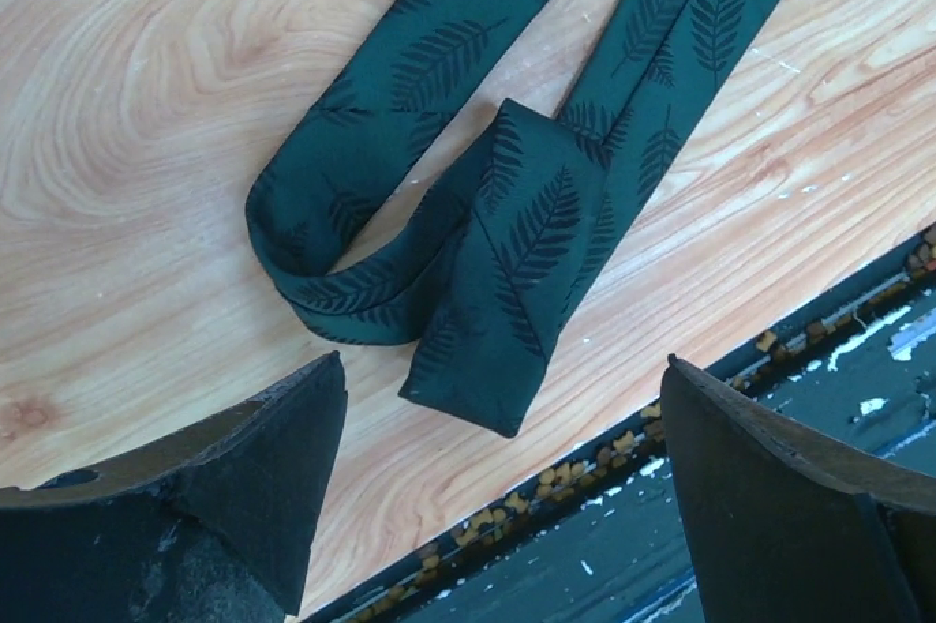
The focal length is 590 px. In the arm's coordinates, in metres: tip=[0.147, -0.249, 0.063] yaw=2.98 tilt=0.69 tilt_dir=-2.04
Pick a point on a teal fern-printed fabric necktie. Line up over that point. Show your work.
Teal fern-printed fabric necktie: at (475, 282)
Going straight down, the gripper lands at: (480, 338)
Offset right in the picture ~ -0.001 m
Offset up in the picture ~ 0.017 m
Picture right, in the arm's axes = (cos(yaw), sin(yaw)) = (cos(2.98), sin(2.98)) = (-0.987, 0.161)
Picture up, in the arm's axes = (-sin(yaw), cos(yaw)) = (-0.161, -0.987)
Move = offset right * picture right + offset up * picture up = -0.001 * (-0.987, 0.161) + 0.017 * (-0.161, -0.987) = (-0.002, -0.017) m
New position = tip + move = (0.147, -0.249) + (-0.002, -0.017) = (0.145, -0.266) m
Length of the move = sqrt((-0.002)**2 + (-0.017)**2) = 0.017 m
Lined up to begin with (within 0.02 m)? 0.017 < 0.02, so yes
